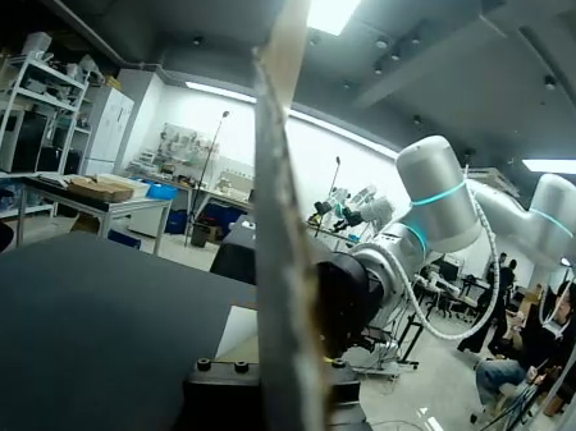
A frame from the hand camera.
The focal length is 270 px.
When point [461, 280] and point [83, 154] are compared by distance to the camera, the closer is point [83, 154].
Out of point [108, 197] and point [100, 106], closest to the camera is point [108, 197].
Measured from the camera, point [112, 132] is 3.23 metres away.
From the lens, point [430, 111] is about 3.94 metres away.
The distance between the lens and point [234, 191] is 4.57 metres.
